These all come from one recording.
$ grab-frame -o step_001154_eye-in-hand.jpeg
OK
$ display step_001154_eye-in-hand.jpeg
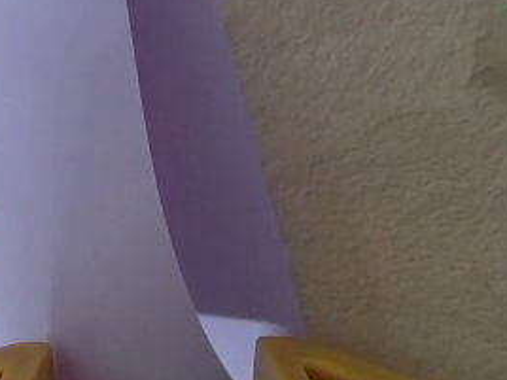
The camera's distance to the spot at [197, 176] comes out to 3.6 inches.
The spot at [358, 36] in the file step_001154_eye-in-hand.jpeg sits 3.0 inches from the camera.
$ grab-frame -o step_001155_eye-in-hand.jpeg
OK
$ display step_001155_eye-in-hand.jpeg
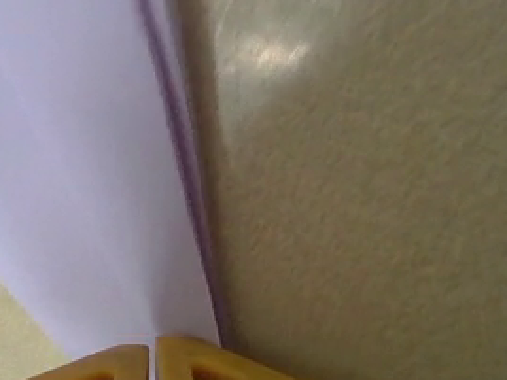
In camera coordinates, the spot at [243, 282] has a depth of 3.4 inches.
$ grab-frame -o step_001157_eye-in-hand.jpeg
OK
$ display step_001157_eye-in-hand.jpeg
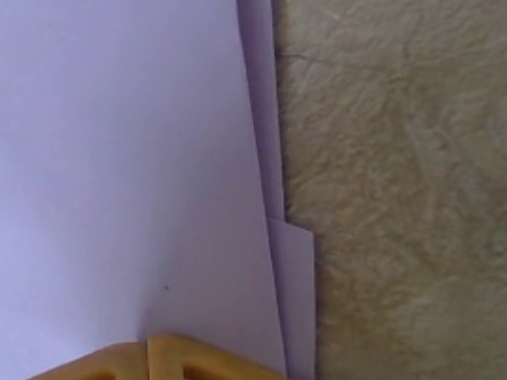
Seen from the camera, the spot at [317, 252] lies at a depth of 3.0 inches.
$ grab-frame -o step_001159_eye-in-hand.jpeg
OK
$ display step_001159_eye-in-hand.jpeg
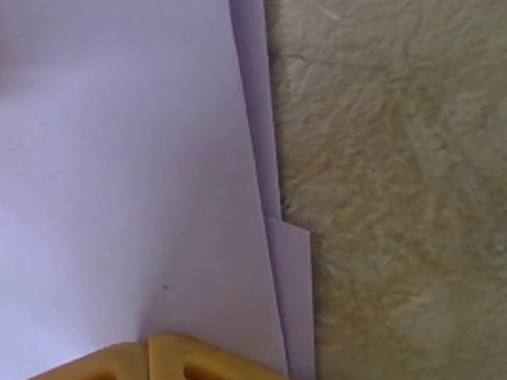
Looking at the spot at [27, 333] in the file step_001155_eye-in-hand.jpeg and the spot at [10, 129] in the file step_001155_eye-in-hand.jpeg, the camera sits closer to the spot at [10, 129] in the file step_001155_eye-in-hand.jpeg.
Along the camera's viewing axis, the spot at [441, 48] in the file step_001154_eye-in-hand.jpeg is 2.9 inches out.
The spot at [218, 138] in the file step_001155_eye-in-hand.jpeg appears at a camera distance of 3.0 inches.
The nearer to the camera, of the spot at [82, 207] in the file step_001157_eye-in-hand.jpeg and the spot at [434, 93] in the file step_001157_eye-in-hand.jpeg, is the spot at [434, 93] in the file step_001157_eye-in-hand.jpeg.
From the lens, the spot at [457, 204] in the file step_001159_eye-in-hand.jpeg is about 2.6 inches away.
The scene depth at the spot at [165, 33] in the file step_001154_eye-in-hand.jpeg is 3.3 inches.
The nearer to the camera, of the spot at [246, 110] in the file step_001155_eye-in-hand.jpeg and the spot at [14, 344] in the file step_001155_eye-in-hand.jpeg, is the spot at [246, 110] in the file step_001155_eye-in-hand.jpeg.
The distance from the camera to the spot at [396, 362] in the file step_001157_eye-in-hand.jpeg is 3.1 inches.
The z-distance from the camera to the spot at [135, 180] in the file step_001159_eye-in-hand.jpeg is 3.2 inches.
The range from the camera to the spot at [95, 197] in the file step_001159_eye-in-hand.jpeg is 3.4 inches.
